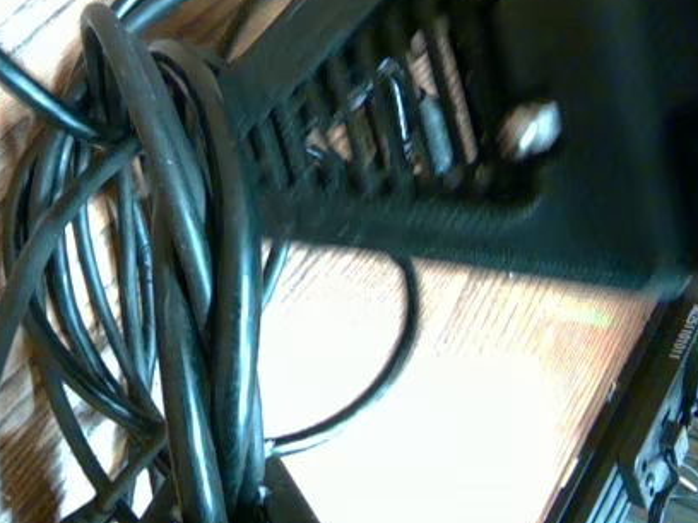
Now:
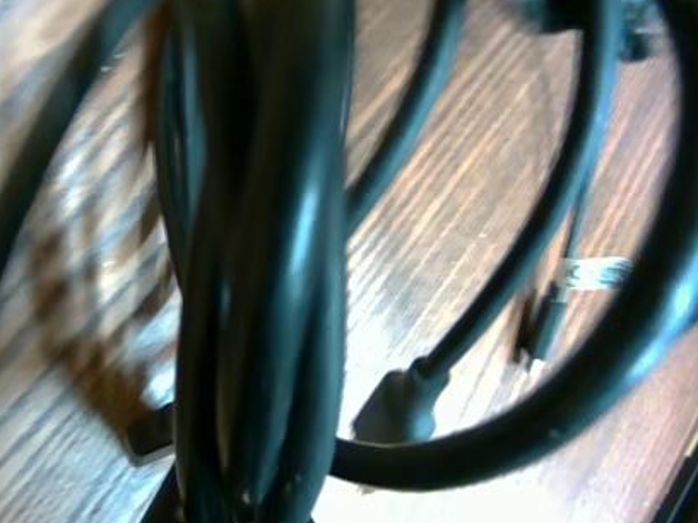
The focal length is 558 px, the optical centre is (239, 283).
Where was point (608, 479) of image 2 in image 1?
[493, 506]
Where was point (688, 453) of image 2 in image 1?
[562, 485]
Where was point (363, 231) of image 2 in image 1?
[282, 280]
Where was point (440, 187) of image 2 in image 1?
hidden
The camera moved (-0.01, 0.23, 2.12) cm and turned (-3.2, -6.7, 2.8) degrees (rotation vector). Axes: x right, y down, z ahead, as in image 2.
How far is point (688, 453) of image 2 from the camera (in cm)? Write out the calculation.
Same point in image 1: (562, 485)
Lens distortion: small
With the camera's turn undone = (562, 485) rotated by (3.2, 6.7, -2.8) degrees = (658, 447)
Disparity in x = 658 − 688 = -30 px
Pixels from centre = 658 − 239 = 419 px
Depth = (focal length × move right − pixels from centre × move ahead) ÷ disparity = (558 × (-0.01) − 419 × 2.12) ÷ (-30) = (-5.58 − 888.28) ÷ (-30) = -893.86 ÷ (-30) = 29.8 cm
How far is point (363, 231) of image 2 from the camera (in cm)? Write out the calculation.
Same point in image 1: (282, 280)
Lens distortion: small
With the camera's turn undone = (282, 280) rotated by (3.2, 6.7, -2.8) degrees = (348, 245)
Disparity in x = 348 − 363 = -15 px
Pixels from centre = 348 − 239 = 109 px
Depth = (focal length × move right − pixels from centre × move ahead) ÷ disparity = (558 × (-0.01) − 109 × 2.12) ÷ (-15) = (-5.58 − 231.08) ÷ (-15) = -236.66 ÷ (-15) = 15.8 cm
